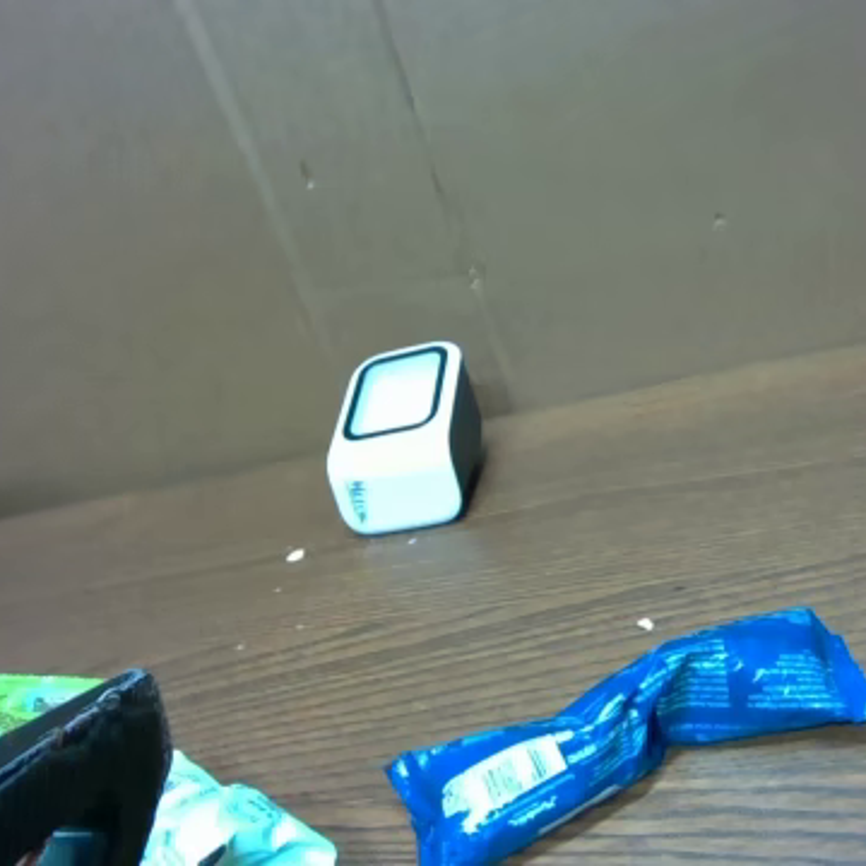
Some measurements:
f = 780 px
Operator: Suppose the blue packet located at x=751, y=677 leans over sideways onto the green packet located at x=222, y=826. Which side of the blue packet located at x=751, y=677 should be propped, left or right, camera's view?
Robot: left
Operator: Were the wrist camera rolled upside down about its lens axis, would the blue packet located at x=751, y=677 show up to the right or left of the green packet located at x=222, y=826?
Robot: left
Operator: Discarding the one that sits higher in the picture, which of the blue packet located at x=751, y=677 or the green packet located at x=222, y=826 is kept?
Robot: the green packet
